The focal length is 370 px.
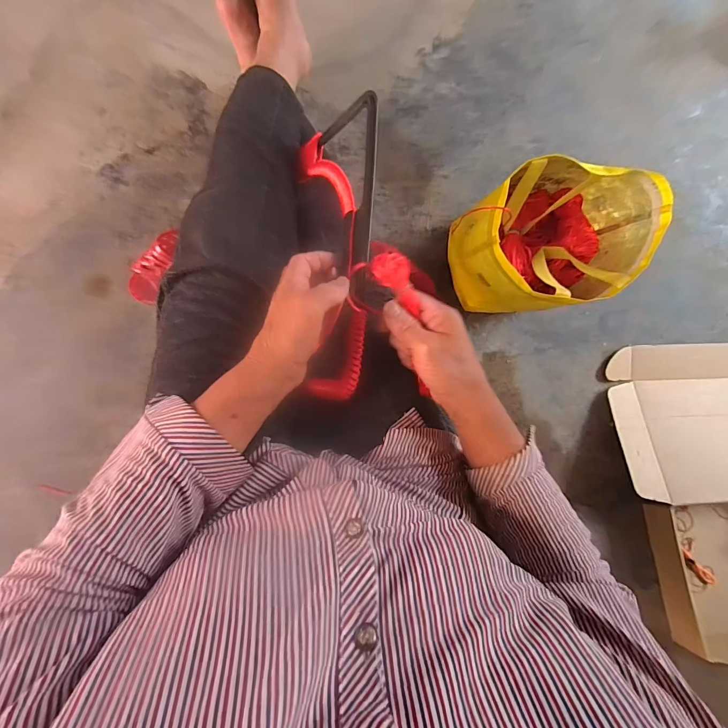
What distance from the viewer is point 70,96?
70.3 cm

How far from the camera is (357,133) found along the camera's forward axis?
29.03 inches

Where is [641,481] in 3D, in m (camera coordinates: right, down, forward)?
(0.549, 0.233, 0.734)

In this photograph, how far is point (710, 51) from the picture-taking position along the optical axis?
0.79 m

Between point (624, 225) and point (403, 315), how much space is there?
51.2 cm

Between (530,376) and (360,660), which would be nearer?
(360,660)

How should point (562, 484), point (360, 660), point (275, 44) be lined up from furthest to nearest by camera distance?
point (562, 484) > point (275, 44) > point (360, 660)

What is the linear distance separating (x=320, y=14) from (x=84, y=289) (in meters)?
0.68

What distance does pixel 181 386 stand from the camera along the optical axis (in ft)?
1.19

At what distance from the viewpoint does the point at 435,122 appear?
75.6 centimetres

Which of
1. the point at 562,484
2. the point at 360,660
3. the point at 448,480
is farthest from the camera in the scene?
the point at 562,484

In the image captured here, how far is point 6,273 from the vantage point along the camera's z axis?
0.71 m

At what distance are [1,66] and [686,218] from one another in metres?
1.35

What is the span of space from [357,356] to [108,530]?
0.24m

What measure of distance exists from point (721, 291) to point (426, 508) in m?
0.92

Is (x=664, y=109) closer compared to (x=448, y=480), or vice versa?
(x=448, y=480)

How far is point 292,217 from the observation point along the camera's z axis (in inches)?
17.87

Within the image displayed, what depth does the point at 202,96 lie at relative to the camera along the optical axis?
2.324 ft

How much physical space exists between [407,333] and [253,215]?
0.22 meters

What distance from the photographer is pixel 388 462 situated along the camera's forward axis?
366 millimetres

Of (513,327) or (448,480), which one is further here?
(513,327)

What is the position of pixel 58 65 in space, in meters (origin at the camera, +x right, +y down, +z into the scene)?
(-0.563, -0.549, 0.683)

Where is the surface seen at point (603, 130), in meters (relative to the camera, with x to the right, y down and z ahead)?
(0.514, -0.502, 0.799)
